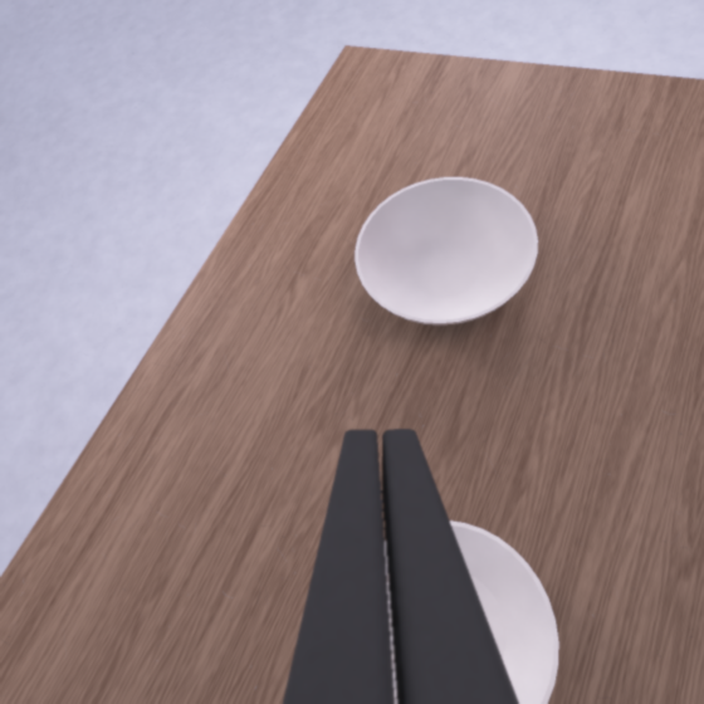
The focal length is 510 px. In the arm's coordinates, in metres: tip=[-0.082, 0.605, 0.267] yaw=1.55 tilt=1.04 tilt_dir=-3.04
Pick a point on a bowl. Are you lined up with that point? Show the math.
Bowl: pixel (446, 250)
Going straight down, the gripper lands at: (446, 568)
Error right in the picture: about 0.026 m
Error up in the picture: about 0.289 m
Picture right, in the arm's axes = (cos(yaw), sin(yaw)) = (cos(1.55), sin(1.55)) = (0.021, 1.000)
Picture up, in the arm's axes = (-sin(yaw), cos(yaw)) = (-1.000, 0.021)
Move = error right * picture right + error up * picture up = 0.026 * (0.021, 1.000) + 0.289 * (-1.000, 0.021) = (-0.288, 0.032) m
Goal = tip + move = (-0.082, 0.605) + (-0.288, 0.032) = (-0.370, 0.637) m
Length of the move = sqrt((-0.288)^2 + 0.032^2) = 0.290 m
Lined up (within 0.02 m)? 0.290 >= 0.02, so no
